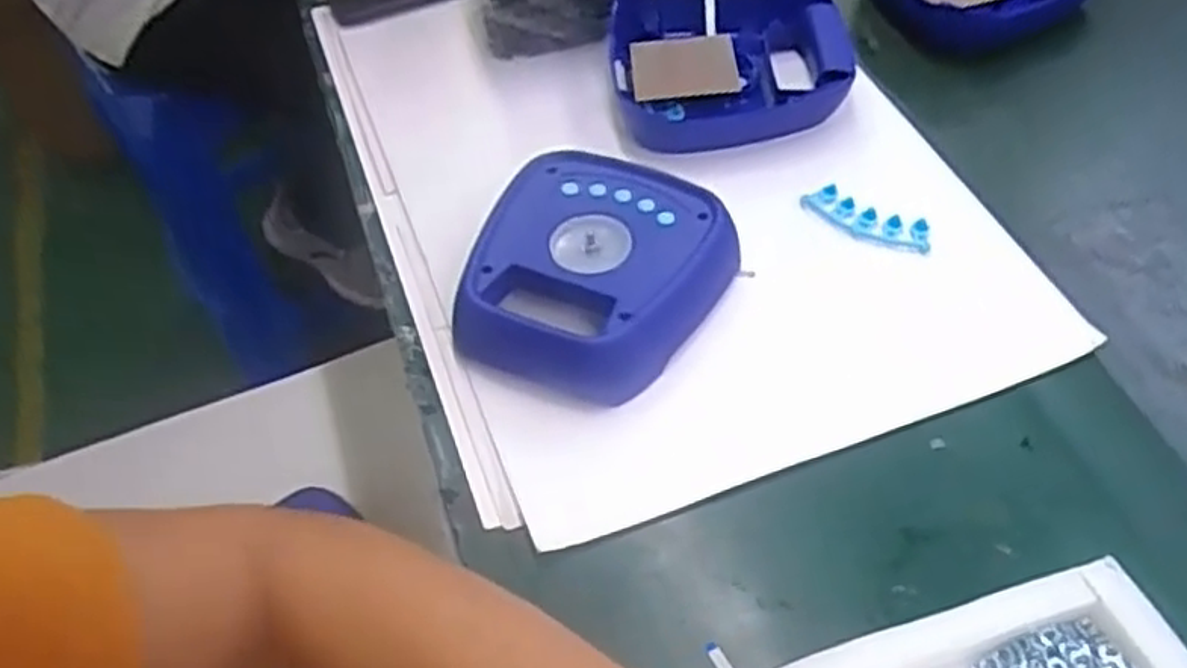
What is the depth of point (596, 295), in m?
0.586
